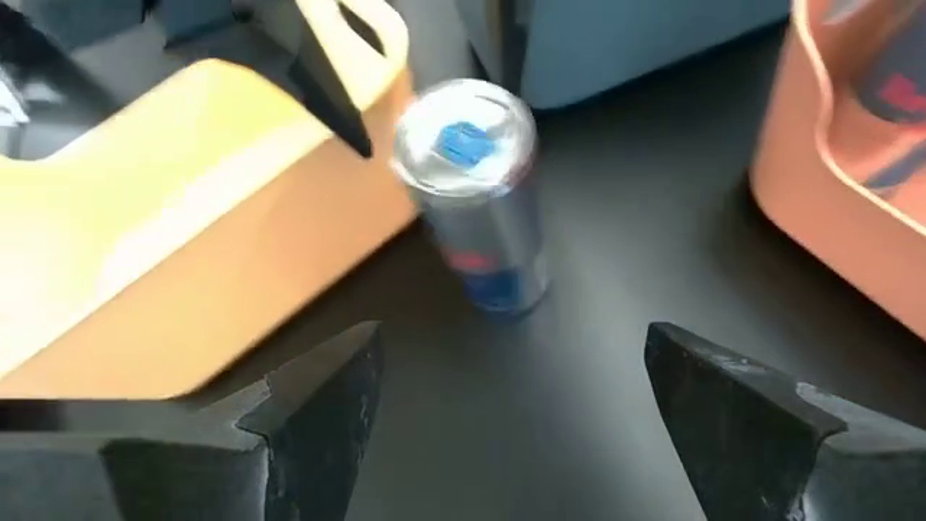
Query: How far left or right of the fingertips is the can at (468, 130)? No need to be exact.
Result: Should be 1 centimetre to the left.
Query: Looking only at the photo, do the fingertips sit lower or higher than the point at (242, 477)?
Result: In the photo, the fingertips appear higher than the point at (242, 477).
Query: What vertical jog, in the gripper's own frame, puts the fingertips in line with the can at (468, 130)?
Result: Move 40 millimetres up.
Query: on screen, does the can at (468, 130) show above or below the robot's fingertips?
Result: The can at (468, 130) appears above the robot's fingertips in the camera image.
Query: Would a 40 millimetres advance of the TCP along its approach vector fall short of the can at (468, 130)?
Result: yep
